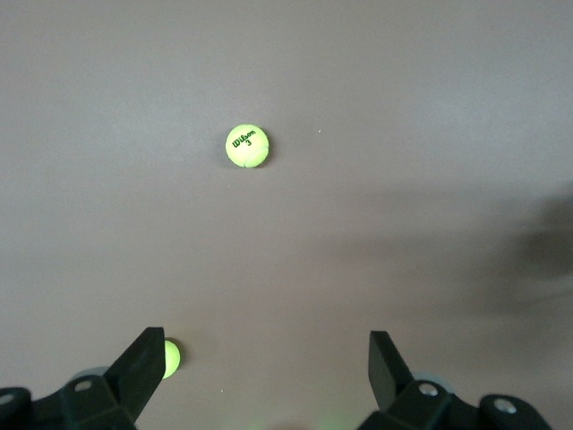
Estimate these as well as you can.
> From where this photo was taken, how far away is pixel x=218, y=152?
23.6 in
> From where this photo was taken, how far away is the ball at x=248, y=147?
21.1 in
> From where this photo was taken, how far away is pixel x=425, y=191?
23.9 in
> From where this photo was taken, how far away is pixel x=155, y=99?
23.0 in
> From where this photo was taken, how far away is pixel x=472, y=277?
24.9 in
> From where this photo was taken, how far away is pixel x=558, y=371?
26.1 in
